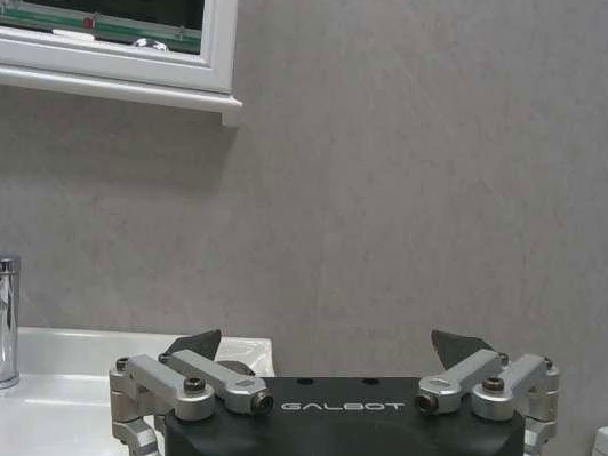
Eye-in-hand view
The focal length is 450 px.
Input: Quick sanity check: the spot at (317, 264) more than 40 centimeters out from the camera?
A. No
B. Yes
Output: B
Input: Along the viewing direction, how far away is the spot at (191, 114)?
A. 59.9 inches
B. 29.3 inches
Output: B
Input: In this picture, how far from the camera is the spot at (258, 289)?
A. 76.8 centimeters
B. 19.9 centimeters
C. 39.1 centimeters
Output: A
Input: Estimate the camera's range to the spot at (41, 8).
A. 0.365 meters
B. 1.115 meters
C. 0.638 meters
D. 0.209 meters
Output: C
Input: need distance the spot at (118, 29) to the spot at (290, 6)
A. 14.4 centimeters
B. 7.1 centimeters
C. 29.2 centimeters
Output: C
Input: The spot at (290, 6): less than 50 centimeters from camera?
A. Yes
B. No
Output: B
